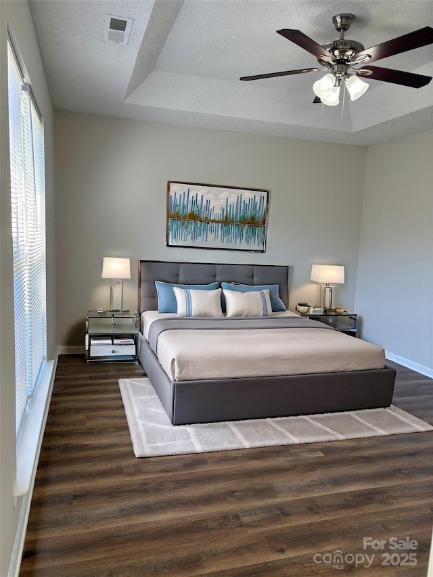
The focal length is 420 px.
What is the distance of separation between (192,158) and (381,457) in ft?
12.4

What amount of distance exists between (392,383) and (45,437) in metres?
2.79

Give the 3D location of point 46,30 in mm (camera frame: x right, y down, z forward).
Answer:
(-1135, -1719, 2779)

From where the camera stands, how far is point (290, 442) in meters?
2.93

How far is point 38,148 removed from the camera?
329 cm

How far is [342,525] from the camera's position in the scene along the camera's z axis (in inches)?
82.4

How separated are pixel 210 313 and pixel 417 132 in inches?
124

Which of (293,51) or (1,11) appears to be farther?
(293,51)

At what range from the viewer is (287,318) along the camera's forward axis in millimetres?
4594

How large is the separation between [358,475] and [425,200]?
337cm

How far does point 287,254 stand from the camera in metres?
5.51

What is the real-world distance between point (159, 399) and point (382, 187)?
393 cm

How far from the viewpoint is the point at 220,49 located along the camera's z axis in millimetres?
3580

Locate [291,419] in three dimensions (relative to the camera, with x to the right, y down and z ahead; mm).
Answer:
(594, 1034, 3283)

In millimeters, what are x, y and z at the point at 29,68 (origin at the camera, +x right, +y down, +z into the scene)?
(-1116, -1312, 2486)

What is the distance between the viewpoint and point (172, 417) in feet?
9.98

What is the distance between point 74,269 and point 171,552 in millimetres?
3543

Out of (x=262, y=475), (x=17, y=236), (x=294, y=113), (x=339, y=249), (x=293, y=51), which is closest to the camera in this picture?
(x=17, y=236)

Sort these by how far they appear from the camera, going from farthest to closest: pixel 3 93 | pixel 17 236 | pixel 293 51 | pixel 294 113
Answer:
pixel 294 113
pixel 293 51
pixel 17 236
pixel 3 93

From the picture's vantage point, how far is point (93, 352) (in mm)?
4520

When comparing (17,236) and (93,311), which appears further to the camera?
(93,311)

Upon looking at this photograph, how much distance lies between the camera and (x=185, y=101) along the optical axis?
4.31 m

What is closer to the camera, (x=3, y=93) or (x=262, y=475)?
(x=3, y=93)
